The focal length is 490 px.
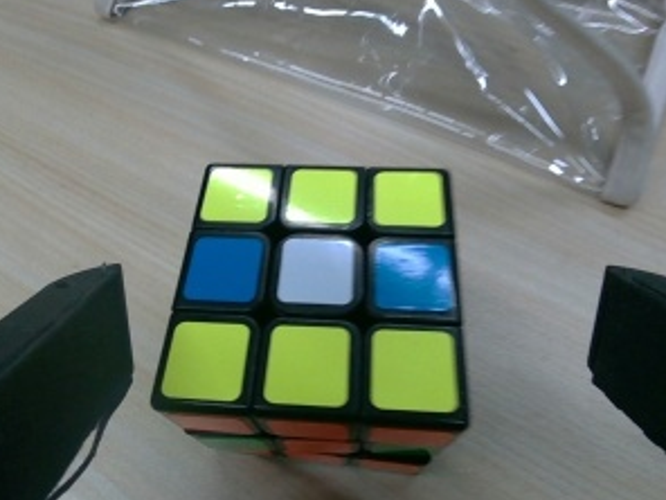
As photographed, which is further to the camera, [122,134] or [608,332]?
[122,134]

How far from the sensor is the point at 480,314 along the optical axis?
0.497 feet

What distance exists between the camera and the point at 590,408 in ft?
0.449

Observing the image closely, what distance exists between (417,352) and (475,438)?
0.061 m

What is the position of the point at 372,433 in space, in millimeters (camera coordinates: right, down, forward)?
(7, 33, 88)

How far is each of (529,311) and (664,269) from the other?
0.047m

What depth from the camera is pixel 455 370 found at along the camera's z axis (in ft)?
0.282

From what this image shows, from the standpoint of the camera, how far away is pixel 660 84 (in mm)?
200

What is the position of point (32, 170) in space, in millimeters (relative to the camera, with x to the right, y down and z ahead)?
(-119, -32, 188)

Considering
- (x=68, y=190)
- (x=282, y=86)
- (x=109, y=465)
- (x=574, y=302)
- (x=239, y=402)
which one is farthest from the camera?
(x=282, y=86)

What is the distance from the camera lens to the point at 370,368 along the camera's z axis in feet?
0.284

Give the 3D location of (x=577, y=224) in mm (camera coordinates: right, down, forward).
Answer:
(82, -9, 167)

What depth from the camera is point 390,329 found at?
0.090 m

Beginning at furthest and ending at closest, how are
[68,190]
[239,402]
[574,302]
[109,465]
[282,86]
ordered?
[282,86]
[68,190]
[574,302]
[109,465]
[239,402]

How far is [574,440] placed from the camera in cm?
13.3

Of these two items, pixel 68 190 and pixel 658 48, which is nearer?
pixel 68 190

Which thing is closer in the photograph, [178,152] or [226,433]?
[226,433]

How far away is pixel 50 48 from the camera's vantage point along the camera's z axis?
226mm

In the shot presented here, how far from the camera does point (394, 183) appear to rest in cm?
10.6

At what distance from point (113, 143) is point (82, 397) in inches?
5.85

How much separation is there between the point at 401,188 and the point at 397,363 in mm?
38

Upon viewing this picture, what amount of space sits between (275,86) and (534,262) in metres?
0.125
